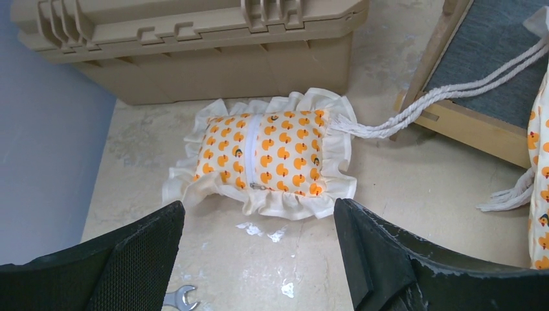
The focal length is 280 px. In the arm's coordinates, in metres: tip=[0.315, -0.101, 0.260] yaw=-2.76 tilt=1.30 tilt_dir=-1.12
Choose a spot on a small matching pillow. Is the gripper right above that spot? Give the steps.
Small matching pillow: pixel (265, 156)
Where the gripper would land: (312, 256)
Offset right in the picture ≈ -0.048 m
Offset up in the picture ≈ 0.117 m
Picture right, in the arm's axes = (cos(yaw), sin(yaw)) = (cos(-2.76), sin(-2.76)) = (-0.928, -0.372)
Picture up, in the arm's axes = (-sin(yaw), cos(yaw)) = (0.372, -0.928)
Move = offset right × picture right + offset up × picture up = -0.048 × (-0.928, -0.372) + 0.117 × (0.372, -0.928) = (0.088, -0.091) m
Goal = tip + move = (0.315, -0.101) + (0.088, -0.091) = (0.403, -0.192) m
Distance to move = √(0.088² + (-0.091)²) = 0.127 m
Lined up (within 0.02 m)? 0.127 ≥ 0.02, so no
